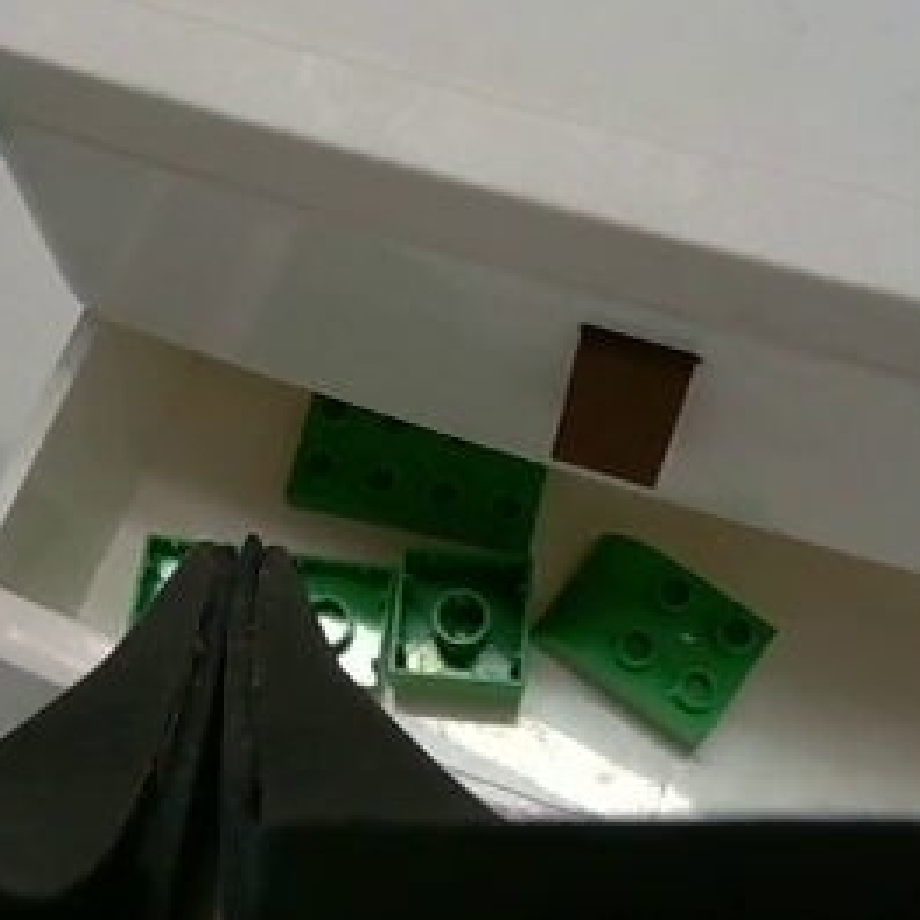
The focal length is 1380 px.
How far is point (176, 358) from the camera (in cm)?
36.4
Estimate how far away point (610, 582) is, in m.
0.34
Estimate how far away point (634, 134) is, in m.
0.22
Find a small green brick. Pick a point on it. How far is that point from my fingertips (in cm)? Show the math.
Where the fingertips would meet: pixel (240, 579), depth ≈ 14.9 cm
Small green brick: pixel (641, 631), depth ≈ 33.0 cm
Ahead = object depth − fingertip depth = 33.0 − 14.9 = 18.1 cm
Right of the fingertips ≈ 8.9 cm
Down from the fingertips ≈ 3.3 cm
Straight-line distance = √(ahead² + right² + down²) = √(18.1² + 8.9² + 3.3²) = 20.4 cm
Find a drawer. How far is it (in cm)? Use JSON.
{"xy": [907, 694], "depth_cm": 33.7}
